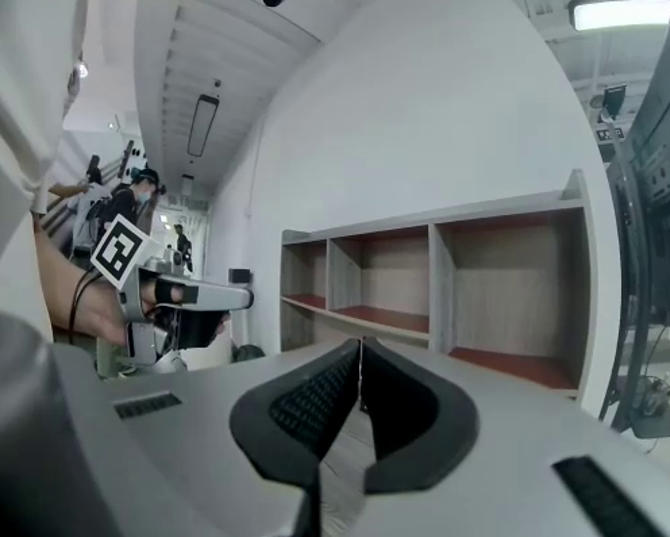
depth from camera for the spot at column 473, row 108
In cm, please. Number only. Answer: 33.9
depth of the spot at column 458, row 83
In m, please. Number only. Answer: 0.352
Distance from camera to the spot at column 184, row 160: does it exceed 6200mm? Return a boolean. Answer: false
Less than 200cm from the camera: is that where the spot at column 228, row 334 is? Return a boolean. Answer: true
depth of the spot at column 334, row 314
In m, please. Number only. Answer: 0.559
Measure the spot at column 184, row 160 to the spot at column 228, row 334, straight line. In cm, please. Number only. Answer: 347.2
